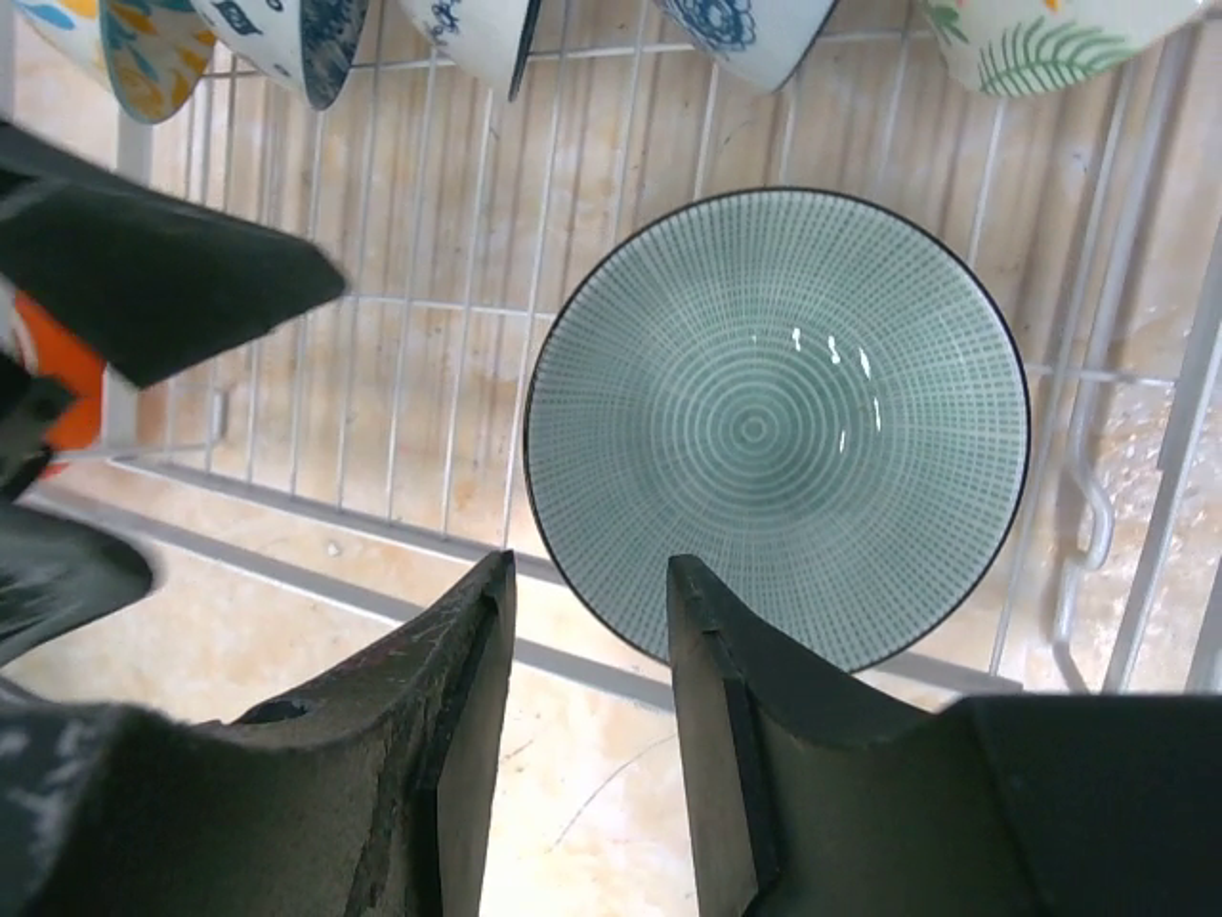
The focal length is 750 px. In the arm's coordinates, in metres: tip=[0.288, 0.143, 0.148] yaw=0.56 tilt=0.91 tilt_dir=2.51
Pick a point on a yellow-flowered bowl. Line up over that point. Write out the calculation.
Yellow-flowered bowl: at (146, 48)
Where the gripper would land: (757, 506)
Error right in the picture ~ -0.227 m
Error up in the picture ~ 0.176 m
Picture right, in the arm's axes = (cos(yaw), sin(yaw)) = (cos(0.56), sin(0.56)) = (0.847, 0.531)
Picture up, in the arm's axes = (-sin(yaw), cos(yaw)) = (-0.531, 0.847)
Move = error right * picture right + error up * picture up = -0.227 * (0.847, 0.531) + 0.176 * (-0.531, 0.847) = (-0.286, 0.029) m
Target = tip + move = (0.288, 0.143) + (-0.286, 0.029) = (0.002, 0.172) m
Length of the move = sqrt((-0.286)**2 + 0.029**2) = 0.287 m
Lined up before the move (within 0.02 m)? 0.287 >= 0.02, so no
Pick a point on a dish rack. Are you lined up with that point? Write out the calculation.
Dish rack: at (464, 205)
Where the gripper would land: (757, 506)
Error right in the picture ~ -0.125 m
Error up in the picture ~ 0.122 m
Picture right, in the arm's axes = (cos(yaw), sin(yaw)) = (cos(0.56), sin(0.56)) = (0.847, 0.531)
Picture up, in the arm's axes = (-sin(yaw), cos(yaw)) = (-0.531, 0.847)
Move = error right * picture right + error up * picture up = -0.125 * (0.847, 0.531) + 0.122 * (-0.531, 0.847) = (-0.171, 0.037) m
Target = tip + move = (0.288, 0.143) + (-0.171, 0.037) = (0.117, 0.180) m
Length of the move = sqrt((-0.171)**2 + 0.037**2) = 0.175 m
Lined up (within 0.02 m)? 0.175 >= 0.02, so no
